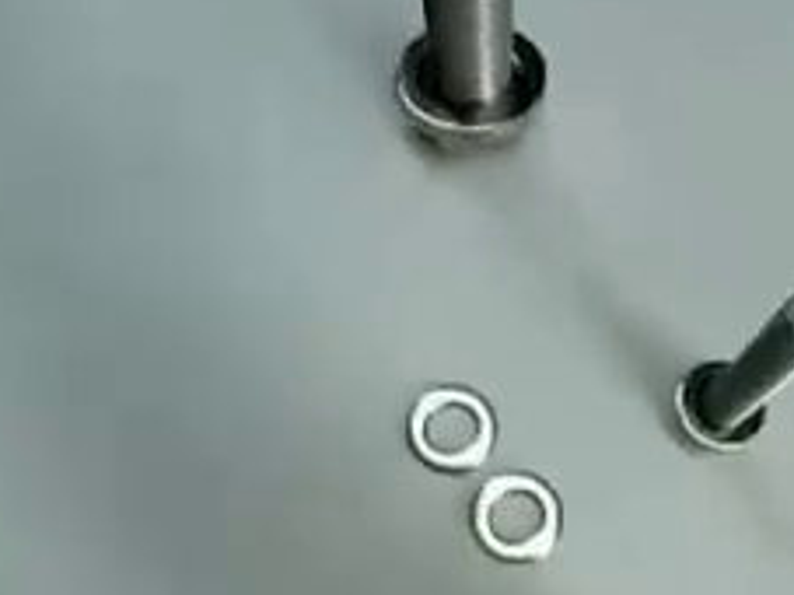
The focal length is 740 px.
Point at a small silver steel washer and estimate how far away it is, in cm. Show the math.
Location: (456, 460)
Edge pixels: (407, 428), (494, 428)
Span in pixels = 494 - 407 = 87 px
True span ≈ 1.9 cm
Depth = focal length · true span / span in pixels = 740 · 1.9 / 87 = 16.2 cm
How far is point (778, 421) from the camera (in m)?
0.163
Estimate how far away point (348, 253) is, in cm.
17.3
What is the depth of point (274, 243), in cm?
17.4
